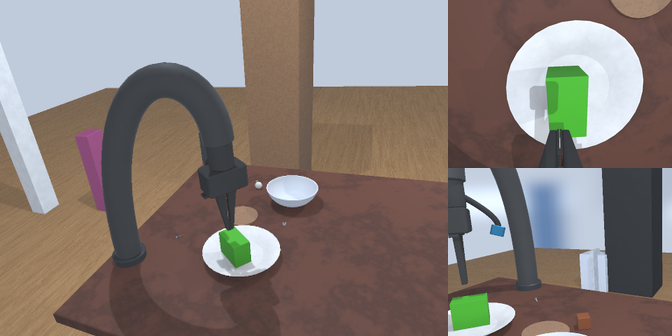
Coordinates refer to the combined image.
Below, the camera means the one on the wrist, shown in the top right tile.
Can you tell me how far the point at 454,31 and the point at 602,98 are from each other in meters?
0.239

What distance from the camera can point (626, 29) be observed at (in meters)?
0.193

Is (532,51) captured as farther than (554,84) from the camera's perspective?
Yes

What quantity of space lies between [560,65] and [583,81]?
6.7cm

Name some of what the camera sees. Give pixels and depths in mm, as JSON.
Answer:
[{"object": "block", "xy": [567, 99], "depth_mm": 149}, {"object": "plate", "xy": [596, 59], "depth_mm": 199}]

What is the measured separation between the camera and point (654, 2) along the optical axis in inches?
7.06

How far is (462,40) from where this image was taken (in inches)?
7.34

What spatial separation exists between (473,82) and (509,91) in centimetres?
6.6

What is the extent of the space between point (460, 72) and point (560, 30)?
0.536 ft

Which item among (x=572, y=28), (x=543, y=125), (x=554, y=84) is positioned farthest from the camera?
(x=543, y=125)

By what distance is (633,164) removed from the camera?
0.906 ft

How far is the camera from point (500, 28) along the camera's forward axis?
184 mm

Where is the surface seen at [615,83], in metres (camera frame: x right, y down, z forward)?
(0.087, 0.000, 0.210)

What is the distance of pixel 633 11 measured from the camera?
0.182 m

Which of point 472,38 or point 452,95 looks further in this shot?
point 452,95

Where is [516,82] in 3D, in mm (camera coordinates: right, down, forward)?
(-62, -2, 191)

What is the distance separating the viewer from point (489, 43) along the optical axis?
0.189 metres

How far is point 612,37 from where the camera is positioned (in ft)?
0.575
